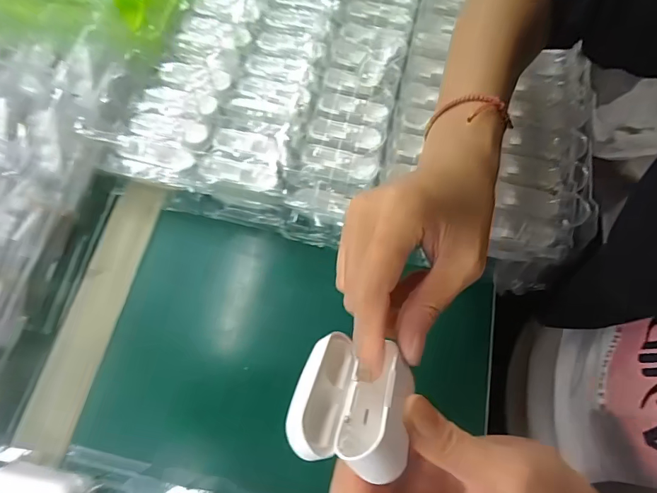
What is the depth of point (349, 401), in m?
0.17
